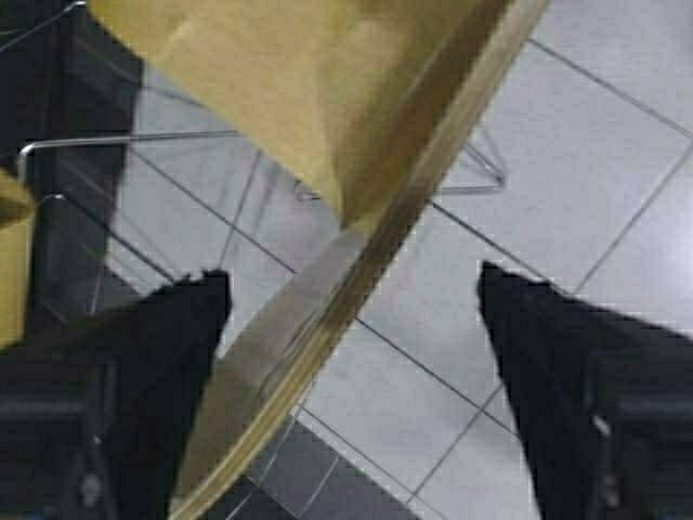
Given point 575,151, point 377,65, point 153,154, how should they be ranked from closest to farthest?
point 377,65, point 575,151, point 153,154

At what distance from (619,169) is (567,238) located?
0.133 meters

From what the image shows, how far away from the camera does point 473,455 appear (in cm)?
130.1

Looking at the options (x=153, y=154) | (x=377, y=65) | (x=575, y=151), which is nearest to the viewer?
(x=377, y=65)

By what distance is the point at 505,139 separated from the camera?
1.039 meters

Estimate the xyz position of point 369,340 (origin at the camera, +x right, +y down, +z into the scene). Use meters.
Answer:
(-0.015, 0.179, 1.309)

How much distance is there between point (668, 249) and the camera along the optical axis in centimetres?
98.5

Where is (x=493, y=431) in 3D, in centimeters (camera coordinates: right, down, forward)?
(20.7, 33.6, 125.6)

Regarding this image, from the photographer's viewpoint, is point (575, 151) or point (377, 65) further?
point (575, 151)

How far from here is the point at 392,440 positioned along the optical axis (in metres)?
1.383

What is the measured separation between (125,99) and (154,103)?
0.232 feet

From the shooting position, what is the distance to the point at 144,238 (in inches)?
58.01

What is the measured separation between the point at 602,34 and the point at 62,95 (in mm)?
1064

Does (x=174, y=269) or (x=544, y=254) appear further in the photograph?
(x=174, y=269)

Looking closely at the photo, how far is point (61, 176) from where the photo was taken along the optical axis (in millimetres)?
1515

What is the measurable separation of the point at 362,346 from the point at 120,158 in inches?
24.39

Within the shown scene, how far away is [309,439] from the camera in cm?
148.9

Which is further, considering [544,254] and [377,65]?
[544,254]

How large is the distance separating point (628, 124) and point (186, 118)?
786mm

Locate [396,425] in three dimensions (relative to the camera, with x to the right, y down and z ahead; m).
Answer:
(0.037, 0.350, 1.359)

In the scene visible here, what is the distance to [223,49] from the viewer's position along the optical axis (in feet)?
2.196

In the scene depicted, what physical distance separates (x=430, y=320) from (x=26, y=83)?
0.900 meters

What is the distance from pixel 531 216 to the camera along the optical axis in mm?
1066
